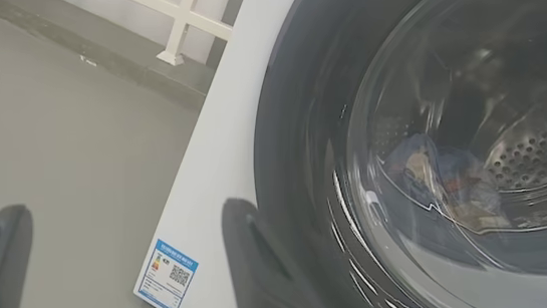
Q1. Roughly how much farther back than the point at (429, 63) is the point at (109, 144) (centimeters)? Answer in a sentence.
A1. The camera's distance to the point at (109, 144) is greater than its distance to the point at (429, 63) by 49.3 centimetres.

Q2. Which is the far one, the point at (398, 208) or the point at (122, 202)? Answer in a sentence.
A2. Between the point at (398, 208) and the point at (122, 202), the greater distance from the camera belongs to the point at (122, 202).

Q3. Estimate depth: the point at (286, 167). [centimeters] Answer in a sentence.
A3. The camera sees the point at (286, 167) at a depth of 54.0 centimetres.

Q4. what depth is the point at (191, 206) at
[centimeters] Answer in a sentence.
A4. Seen from the camera, the point at (191, 206) lies at a depth of 61.8 centimetres.

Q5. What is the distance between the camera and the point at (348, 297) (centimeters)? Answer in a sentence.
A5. Looking through the camera, the point at (348, 297) is about 56.3 centimetres away.

